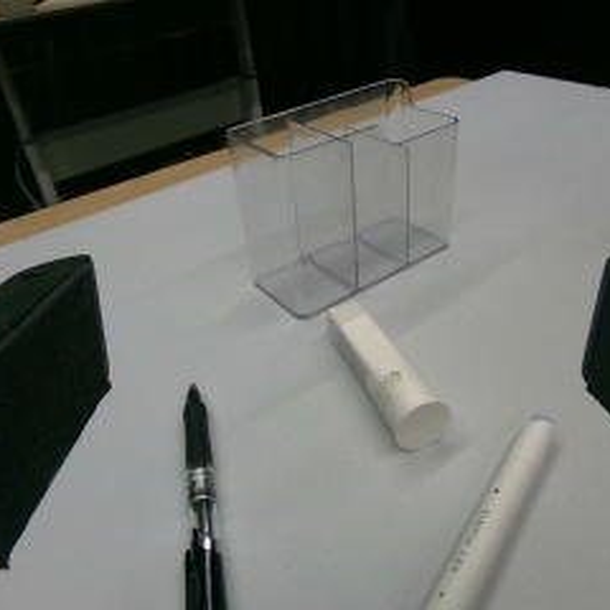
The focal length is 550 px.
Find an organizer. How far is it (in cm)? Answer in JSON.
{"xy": [341, 161], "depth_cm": 29.1}
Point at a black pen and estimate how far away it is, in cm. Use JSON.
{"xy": [204, 583], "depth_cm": 19.5}
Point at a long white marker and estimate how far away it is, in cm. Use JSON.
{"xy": [471, 565], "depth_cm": 18.7}
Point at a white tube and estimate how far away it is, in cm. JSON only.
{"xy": [413, 413], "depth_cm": 23.1}
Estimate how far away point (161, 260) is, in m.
0.406
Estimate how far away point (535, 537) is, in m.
0.205
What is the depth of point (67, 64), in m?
1.957
